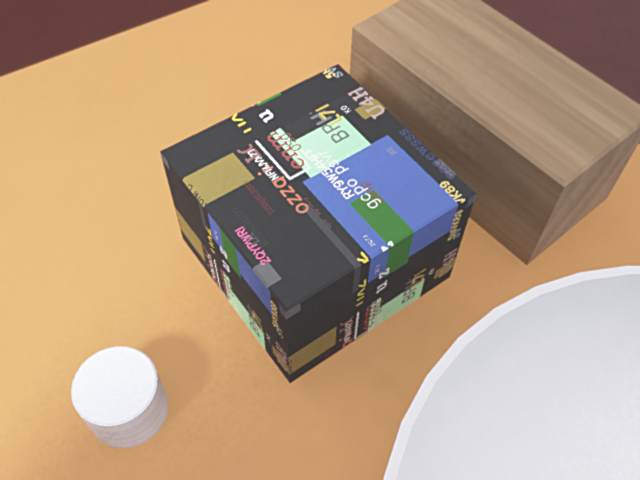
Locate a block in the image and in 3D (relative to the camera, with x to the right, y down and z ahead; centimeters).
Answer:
[499,114], at (6.5, -4.6, 25.5)

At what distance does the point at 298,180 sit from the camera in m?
0.233

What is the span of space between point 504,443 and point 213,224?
11.7cm

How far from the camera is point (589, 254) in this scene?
28.4cm

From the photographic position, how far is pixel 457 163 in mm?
278

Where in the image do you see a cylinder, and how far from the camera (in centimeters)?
(120,396), 22.4 centimeters

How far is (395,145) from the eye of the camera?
0.796 feet

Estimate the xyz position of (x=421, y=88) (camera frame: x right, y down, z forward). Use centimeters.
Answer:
(3.9, -5.8, 27.0)

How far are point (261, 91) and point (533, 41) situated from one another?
0.413 ft

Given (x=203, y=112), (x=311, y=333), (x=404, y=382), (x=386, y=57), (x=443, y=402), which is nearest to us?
(x=443, y=402)

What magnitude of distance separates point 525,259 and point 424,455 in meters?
0.106

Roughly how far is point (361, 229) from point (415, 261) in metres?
0.029

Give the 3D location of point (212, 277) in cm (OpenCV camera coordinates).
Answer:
(-4.2, 1.5, 27.3)

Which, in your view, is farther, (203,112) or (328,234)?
(203,112)

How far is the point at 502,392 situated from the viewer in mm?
224

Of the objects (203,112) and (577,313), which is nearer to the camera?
(577,313)

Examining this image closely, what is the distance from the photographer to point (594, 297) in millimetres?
224

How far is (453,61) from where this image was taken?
0.271 meters

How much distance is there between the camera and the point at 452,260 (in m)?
0.264
